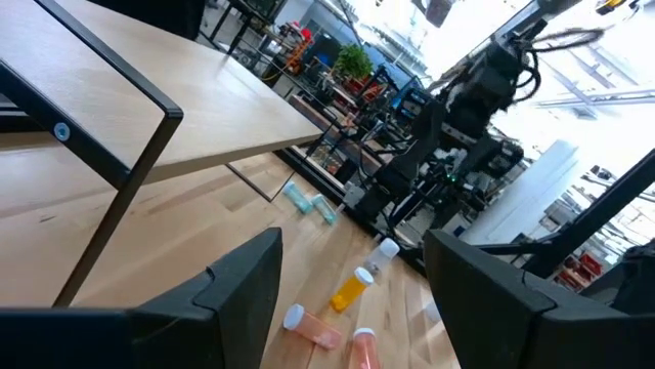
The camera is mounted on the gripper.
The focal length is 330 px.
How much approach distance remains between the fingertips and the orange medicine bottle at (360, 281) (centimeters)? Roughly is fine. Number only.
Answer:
25
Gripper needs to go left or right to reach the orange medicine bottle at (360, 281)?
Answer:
right
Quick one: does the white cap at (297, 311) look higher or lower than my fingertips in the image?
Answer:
lower
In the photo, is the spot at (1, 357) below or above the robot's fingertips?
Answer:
below
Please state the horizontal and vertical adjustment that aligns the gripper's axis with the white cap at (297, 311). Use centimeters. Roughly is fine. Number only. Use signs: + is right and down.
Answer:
-4, 18
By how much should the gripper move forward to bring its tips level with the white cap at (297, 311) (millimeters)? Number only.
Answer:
182
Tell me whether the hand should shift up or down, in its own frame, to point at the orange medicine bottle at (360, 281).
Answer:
down
